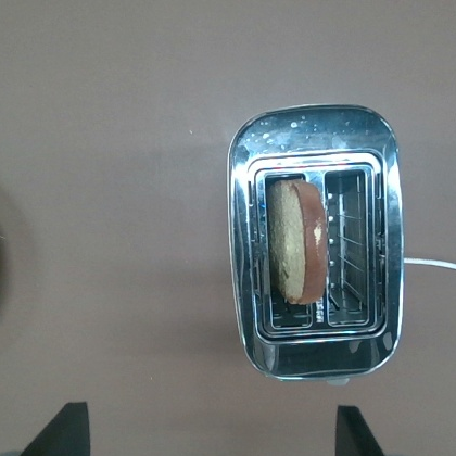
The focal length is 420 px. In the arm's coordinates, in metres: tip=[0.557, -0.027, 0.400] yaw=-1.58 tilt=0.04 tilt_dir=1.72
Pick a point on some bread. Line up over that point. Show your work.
Bread: at (293, 201)
Where the gripper would land: (239, 297)
Offset right in the picture ≈ 0.046 m
Offset up in the picture ≈ 0.086 m
Picture right, in the arm's axes = (cos(yaw), sin(yaw)) = (cos(-1.58), sin(-1.58)) = (-0.009, -1.000)
Picture up, in the arm's axes = (-sin(yaw), cos(yaw)) = (1.000, -0.009)
Move = offset right · picture right + offset up · picture up = 0.046 · (-0.009, -1.000) + 0.086 · (1.000, -0.009) = (0.086, -0.047) m
New position = tip + move = (0.557, -0.027) + (0.086, -0.047) = (0.643, -0.074) m
Distance to move = √(0.086² + (-0.047)²) = 0.098 m
Lined up to begin with (within 0.02 m)? 0.098 ≥ 0.02, so no
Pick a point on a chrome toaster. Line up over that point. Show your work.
Chrome toaster: at (337, 147)
Where the gripper would land: (239, 297)
Offset right in the picture ≈ 0.086 m
Offset up in the picture ≈ 0.133 m
Picture right, in the arm's axes = (cos(yaw), sin(yaw)) = (cos(-1.58), sin(-1.58)) = (-0.009, -1.000)
Picture up, in the arm's axes = (-sin(yaw), cos(yaw)) = (1.000, -0.009)
Move = offset right · picture right + offset up · picture up = 0.086 · (-0.009, -1.000) + 0.133 · (1.000, -0.009) = (0.132, -0.087) m
New position = tip + move = (0.557, -0.027) + (0.132, -0.087) = (0.689, -0.114) m
Distance to move = √(0.132² + (-0.087)²) = 0.158 m
Lined up to begin with (within 0.02 m)? 0.158 ≥ 0.02, so no
